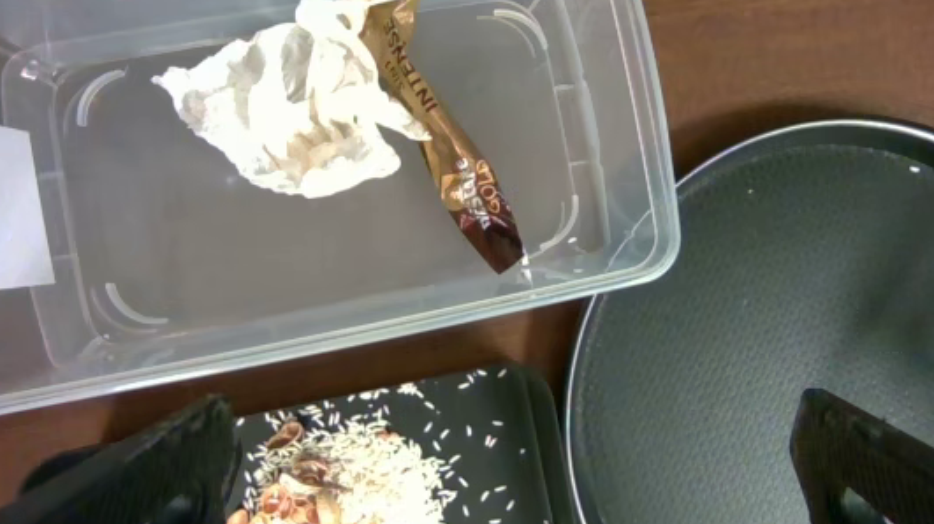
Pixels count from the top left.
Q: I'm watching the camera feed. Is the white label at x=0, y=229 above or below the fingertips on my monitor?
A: Above.
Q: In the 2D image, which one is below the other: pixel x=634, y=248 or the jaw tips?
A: The jaw tips.
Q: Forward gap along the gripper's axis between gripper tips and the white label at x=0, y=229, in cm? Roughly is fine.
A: 17 centimeters.
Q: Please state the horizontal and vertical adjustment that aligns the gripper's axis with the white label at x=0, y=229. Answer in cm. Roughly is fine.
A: 25 centimeters to the left, 5 centimeters down.
